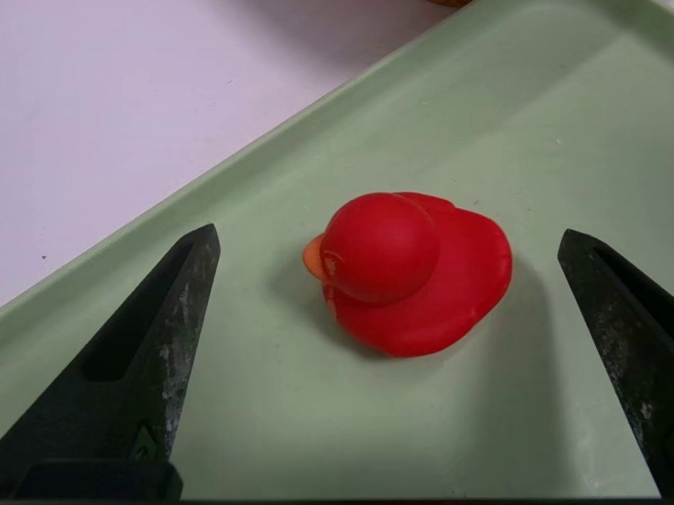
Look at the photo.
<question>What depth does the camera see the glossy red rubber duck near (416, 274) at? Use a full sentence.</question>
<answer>Seen from the camera, the glossy red rubber duck near (416, 274) lies at a depth of 10.6 cm.</answer>
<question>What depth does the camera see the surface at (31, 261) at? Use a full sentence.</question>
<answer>Seen from the camera, the surface at (31, 261) lies at a depth of 15.2 cm.</answer>
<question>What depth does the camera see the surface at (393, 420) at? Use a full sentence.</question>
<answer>Seen from the camera, the surface at (393, 420) lies at a depth of 12.4 cm.</answer>
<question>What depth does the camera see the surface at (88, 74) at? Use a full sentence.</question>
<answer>Seen from the camera, the surface at (88, 74) lies at a depth of 18.4 cm.</answer>
